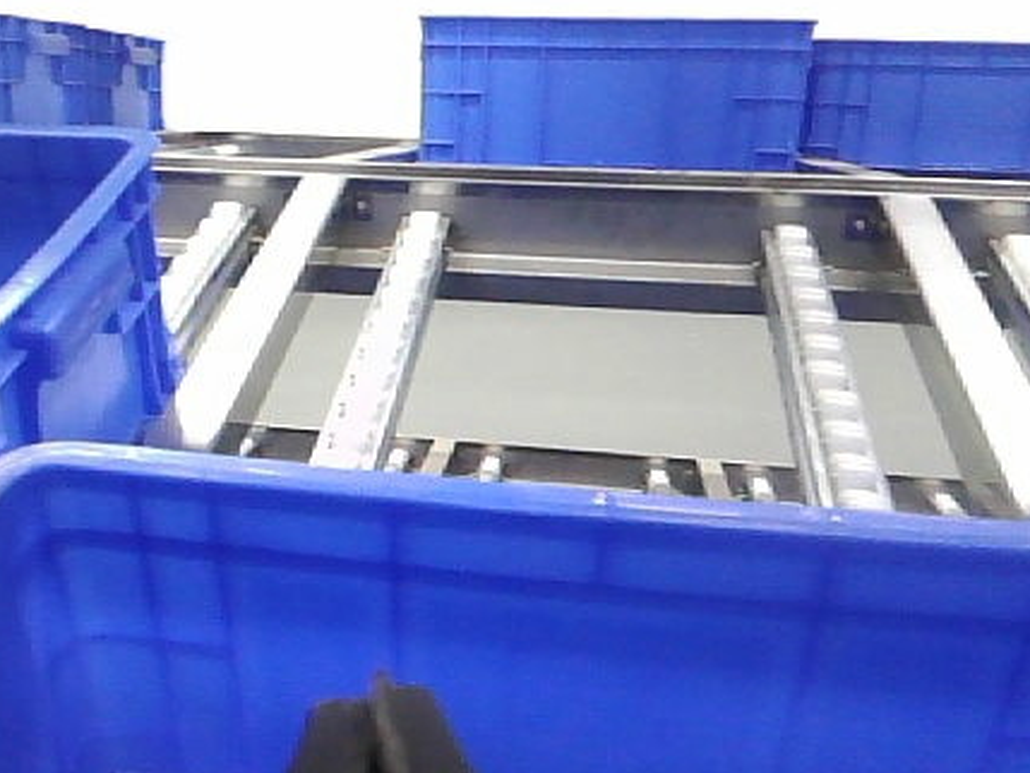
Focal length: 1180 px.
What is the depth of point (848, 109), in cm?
164.7
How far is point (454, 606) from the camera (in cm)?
41.5
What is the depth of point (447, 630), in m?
0.42
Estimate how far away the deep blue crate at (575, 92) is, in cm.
132.6
